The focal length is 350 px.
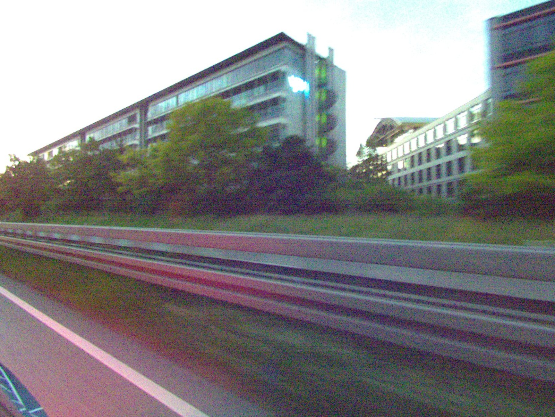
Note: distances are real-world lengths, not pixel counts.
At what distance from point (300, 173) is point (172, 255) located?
60.1 ft

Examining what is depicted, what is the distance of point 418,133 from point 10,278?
69.8m

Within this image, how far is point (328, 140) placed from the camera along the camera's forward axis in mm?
51242

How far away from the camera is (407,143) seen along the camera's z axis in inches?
2852

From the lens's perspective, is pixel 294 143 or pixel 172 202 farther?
pixel 172 202

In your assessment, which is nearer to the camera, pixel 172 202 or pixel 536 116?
pixel 536 116

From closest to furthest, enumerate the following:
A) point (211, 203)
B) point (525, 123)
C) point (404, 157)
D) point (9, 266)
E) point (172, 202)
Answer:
point (9, 266) → point (525, 123) → point (211, 203) → point (172, 202) → point (404, 157)

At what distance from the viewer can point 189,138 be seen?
1225 inches

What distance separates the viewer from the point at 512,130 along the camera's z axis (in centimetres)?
1672

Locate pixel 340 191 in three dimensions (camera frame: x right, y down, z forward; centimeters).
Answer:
(587, -156, 3209)

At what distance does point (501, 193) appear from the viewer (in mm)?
20981

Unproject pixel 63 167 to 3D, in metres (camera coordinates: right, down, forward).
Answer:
(-39.17, -7.31, 63.97)

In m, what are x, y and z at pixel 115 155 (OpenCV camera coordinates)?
(-24.08, -7.61, 51.84)

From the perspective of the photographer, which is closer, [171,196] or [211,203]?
[211,203]

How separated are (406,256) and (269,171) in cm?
2051

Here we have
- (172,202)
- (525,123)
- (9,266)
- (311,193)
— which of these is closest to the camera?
(9,266)

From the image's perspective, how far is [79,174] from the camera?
58215 mm

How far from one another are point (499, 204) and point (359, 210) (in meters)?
10.2

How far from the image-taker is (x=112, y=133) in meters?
79.9

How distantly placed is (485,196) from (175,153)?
25493 millimetres

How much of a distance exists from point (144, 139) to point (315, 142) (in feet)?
138

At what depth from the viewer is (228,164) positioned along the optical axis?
32.9 metres

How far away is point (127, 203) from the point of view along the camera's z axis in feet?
173
